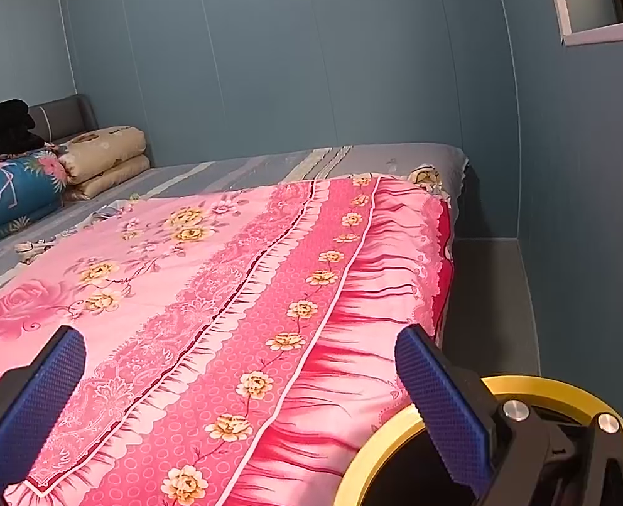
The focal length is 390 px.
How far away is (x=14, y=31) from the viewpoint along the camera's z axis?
1661 millimetres

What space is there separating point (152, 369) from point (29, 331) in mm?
358

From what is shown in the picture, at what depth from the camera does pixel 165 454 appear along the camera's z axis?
37.1cm

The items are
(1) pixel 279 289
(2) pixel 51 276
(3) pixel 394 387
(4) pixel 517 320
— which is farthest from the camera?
(4) pixel 517 320

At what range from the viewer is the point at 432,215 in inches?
33.35

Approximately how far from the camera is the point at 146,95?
206.0 centimetres

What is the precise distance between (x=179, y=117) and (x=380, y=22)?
1.250 meters

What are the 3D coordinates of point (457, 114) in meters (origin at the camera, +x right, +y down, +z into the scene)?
(0.662, -0.582, 1.538)

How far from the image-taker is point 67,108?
6.938 feet

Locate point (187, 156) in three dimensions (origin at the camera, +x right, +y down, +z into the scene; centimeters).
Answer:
(-72.3, -57.1, 214.2)

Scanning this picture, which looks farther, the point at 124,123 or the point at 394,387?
the point at 124,123

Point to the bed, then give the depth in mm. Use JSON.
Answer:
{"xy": [177, 312], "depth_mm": 665}

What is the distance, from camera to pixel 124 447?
0.376 metres

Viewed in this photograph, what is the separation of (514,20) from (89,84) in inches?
101.90

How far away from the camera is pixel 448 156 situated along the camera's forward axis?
1431 mm

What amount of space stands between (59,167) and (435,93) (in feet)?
5.885

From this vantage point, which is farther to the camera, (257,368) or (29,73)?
(29,73)

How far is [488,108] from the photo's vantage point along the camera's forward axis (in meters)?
1.470
